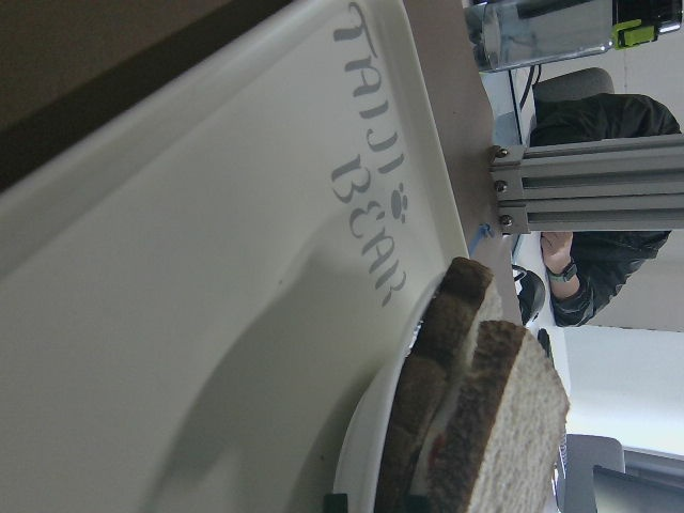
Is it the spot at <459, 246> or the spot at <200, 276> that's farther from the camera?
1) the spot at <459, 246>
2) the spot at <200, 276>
1)
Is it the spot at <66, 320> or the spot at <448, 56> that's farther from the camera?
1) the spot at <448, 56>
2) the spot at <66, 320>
1)
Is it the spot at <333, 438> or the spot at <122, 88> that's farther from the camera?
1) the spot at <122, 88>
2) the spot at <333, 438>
2)
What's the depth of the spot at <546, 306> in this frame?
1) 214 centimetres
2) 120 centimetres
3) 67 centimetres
2)
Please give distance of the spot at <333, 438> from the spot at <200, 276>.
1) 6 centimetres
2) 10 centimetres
2)
